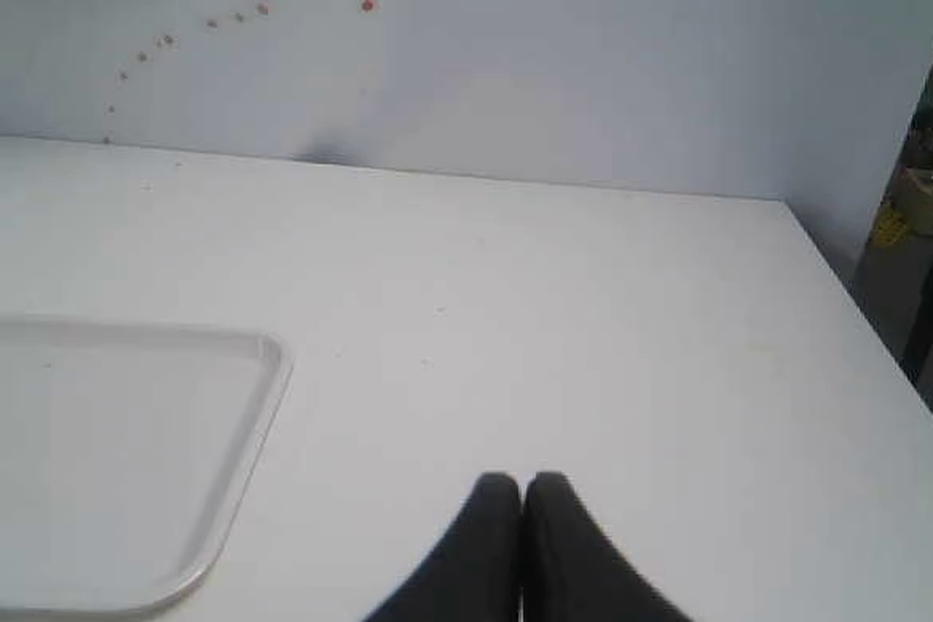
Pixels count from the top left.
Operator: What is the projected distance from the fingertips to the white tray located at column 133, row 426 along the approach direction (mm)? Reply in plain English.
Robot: In the gripper's forward direction, the gap from the tips to the white tray located at column 133, row 426 measures 258 millimetres.
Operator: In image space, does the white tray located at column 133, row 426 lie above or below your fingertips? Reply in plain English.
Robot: In the image, the white tray located at column 133, row 426 is above the fingertips.
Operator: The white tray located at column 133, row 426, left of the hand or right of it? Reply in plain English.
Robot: To bring the tool in line with the white tray located at column 133, row 426, nudge it left.
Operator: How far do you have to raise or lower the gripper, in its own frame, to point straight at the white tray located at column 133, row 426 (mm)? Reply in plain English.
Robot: The up/down move of the end effector in its own frame that lines it up with the white tray located at column 133, row 426 is 100 millimetres down.
